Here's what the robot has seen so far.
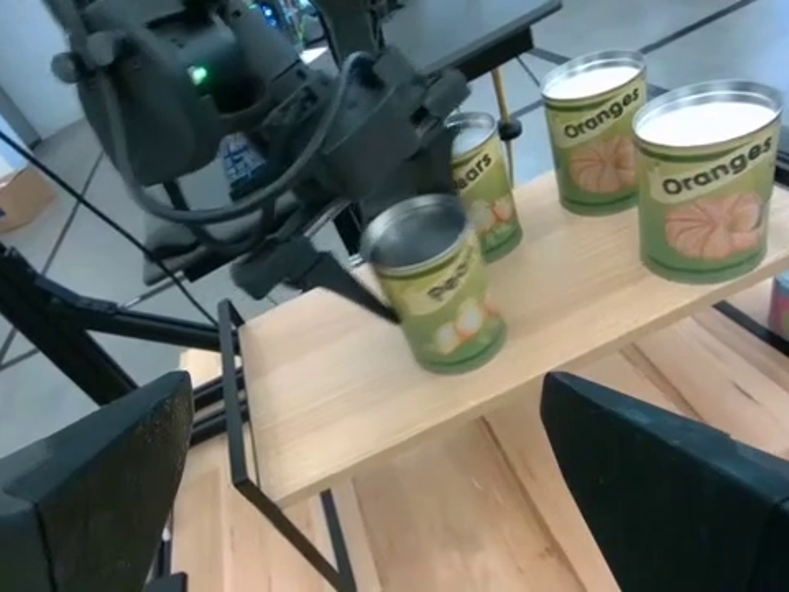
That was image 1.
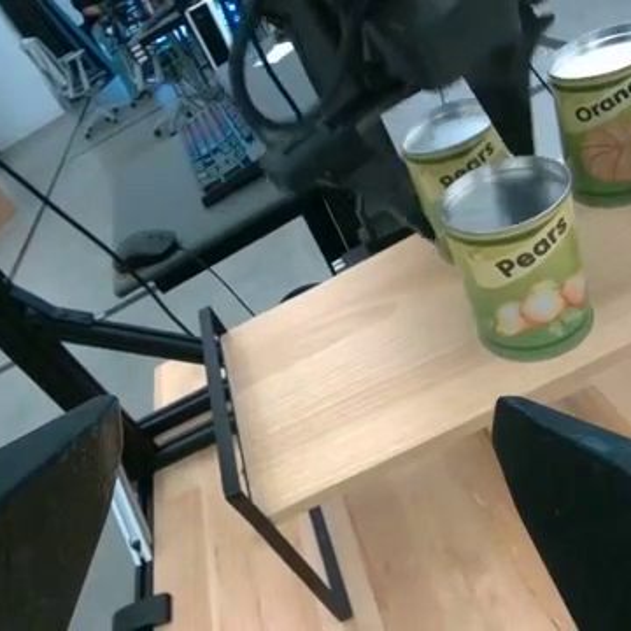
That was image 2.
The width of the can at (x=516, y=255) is 63 mm.
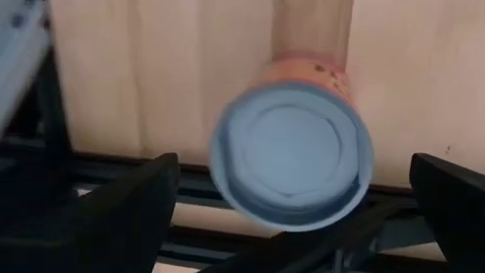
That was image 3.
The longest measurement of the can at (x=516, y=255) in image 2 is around 118 mm.
